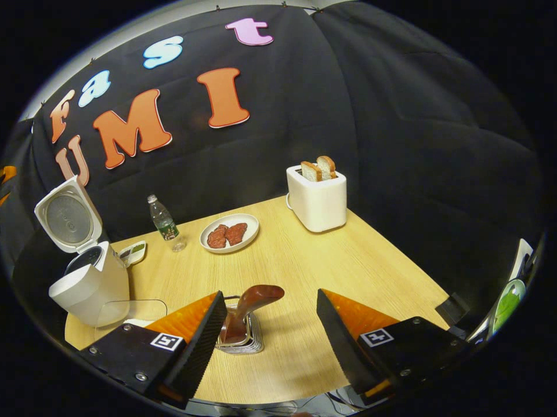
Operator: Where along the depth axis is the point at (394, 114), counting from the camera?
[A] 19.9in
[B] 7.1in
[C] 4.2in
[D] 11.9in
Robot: A
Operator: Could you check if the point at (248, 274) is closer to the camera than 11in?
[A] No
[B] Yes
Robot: A
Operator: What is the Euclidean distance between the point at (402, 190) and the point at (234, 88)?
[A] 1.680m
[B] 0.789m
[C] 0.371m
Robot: B
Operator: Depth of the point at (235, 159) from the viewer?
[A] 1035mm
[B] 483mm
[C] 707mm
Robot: C
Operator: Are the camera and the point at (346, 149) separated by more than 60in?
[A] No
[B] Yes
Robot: A
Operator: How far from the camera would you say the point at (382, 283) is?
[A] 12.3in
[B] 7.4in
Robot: A
